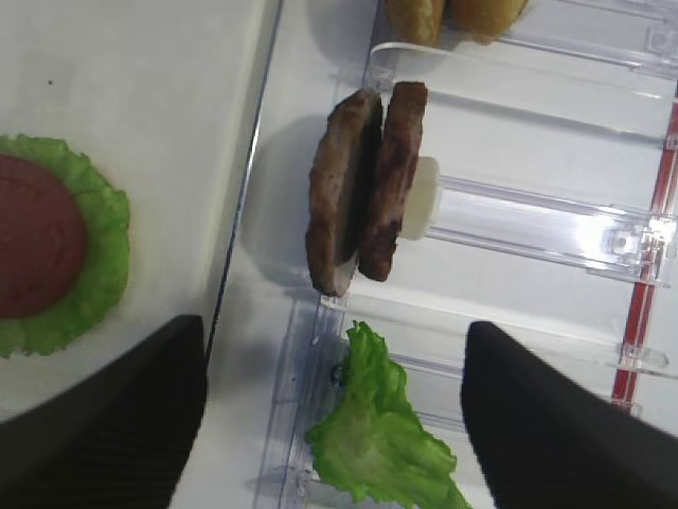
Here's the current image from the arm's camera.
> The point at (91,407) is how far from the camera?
Approximately 7.7 centimetres
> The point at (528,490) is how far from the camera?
Approximately 8.7 centimetres
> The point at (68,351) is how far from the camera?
Approximately 29.2 centimetres
